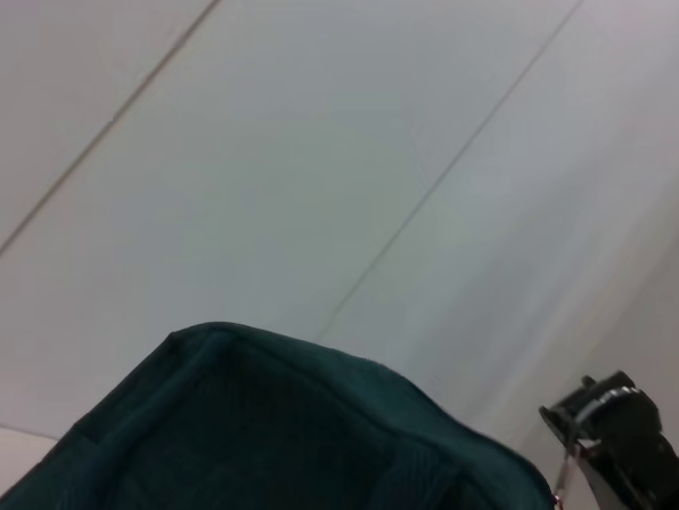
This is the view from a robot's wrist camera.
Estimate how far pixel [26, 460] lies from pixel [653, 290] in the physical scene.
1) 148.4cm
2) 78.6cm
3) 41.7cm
1
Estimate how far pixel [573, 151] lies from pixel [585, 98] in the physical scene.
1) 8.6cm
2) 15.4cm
1
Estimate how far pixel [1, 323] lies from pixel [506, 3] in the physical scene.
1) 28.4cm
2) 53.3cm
2
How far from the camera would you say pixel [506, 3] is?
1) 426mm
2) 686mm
2
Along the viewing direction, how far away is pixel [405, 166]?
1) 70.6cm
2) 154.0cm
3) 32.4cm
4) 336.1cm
1
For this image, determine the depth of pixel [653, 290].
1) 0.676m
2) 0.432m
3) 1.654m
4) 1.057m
3
